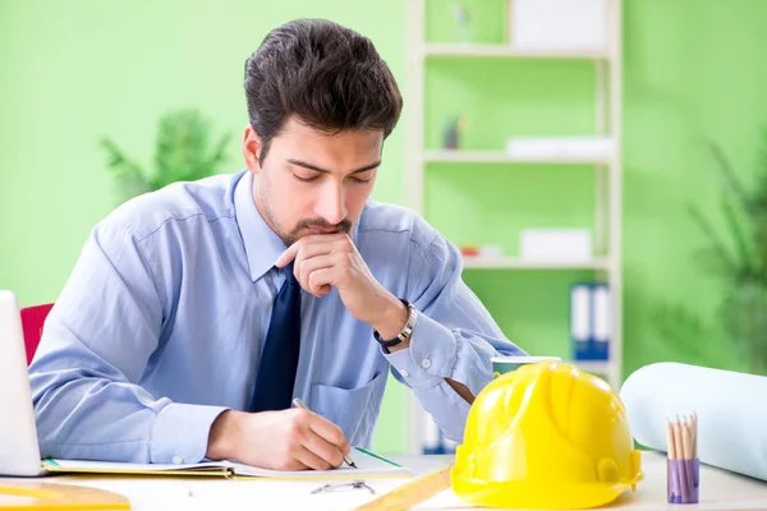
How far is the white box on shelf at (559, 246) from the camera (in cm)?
700.1
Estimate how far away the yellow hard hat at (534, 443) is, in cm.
274.1
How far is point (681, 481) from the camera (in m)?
2.774
